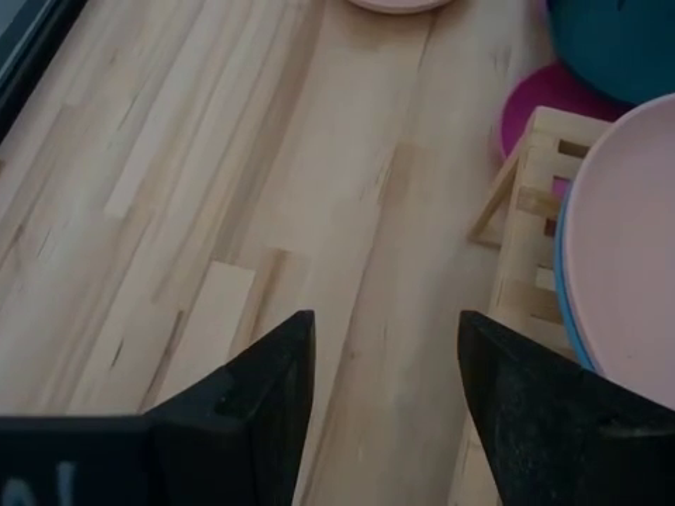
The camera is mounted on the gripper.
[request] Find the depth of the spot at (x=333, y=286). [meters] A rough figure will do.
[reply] 0.41
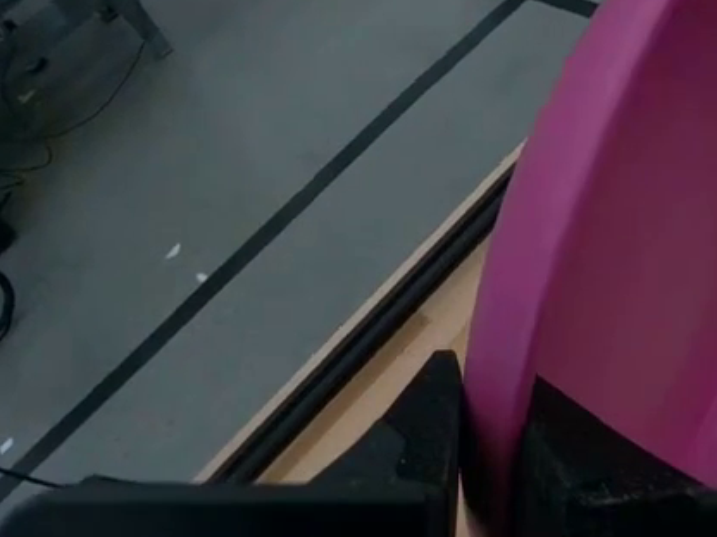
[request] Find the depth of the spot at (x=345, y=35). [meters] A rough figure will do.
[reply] 2.22
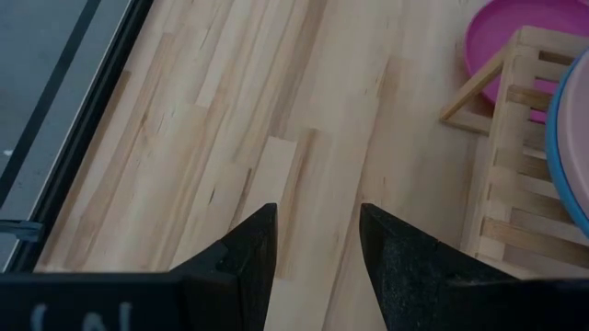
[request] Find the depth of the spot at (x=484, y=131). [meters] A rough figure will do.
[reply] 0.39
